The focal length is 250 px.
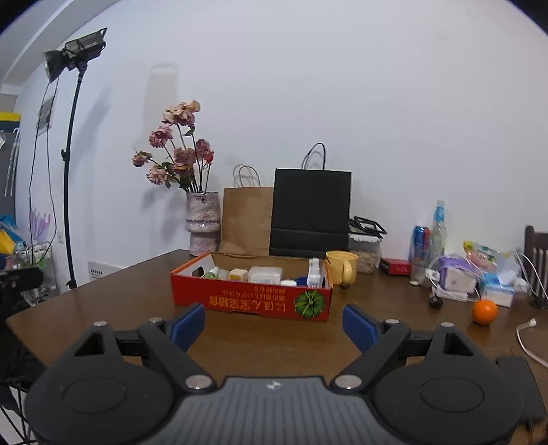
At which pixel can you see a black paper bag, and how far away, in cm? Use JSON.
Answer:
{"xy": [310, 212], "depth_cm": 81.3}

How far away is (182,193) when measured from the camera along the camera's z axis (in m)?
1.04

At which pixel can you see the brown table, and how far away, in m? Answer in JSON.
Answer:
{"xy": [274, 342], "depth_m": 0.406}

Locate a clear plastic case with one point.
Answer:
(265, 274)

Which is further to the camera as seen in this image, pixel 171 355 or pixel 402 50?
pixel 402 50

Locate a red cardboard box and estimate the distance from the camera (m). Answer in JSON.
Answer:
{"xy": [250, 301], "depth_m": 0.488}

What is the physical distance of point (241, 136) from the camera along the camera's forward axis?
93.1 cm

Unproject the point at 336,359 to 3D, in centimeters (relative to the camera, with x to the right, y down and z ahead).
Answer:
(9.4, 17.4, 35.9)

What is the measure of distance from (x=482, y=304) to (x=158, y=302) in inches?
28.69

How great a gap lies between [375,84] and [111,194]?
1362 millimetres

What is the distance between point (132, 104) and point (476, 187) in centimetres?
163.3

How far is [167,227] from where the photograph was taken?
1.09 m

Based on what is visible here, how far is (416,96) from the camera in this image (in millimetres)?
735

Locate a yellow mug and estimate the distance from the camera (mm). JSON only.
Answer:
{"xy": [341, 270], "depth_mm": 680}

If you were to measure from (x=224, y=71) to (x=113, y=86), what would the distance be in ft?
2.49

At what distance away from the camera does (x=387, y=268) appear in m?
0.80

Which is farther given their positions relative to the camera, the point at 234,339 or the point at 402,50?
the point at 402,50

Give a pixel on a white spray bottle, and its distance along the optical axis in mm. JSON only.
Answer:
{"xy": [313, 272], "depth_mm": 559}

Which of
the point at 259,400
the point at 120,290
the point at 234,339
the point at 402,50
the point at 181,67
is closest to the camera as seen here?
the point at 259,400

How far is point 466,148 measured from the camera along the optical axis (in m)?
0.72

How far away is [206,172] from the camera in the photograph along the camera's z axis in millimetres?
984

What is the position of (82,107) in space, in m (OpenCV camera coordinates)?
(-1.261, -0.913, 1.119)

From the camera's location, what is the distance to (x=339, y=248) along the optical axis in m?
0.80
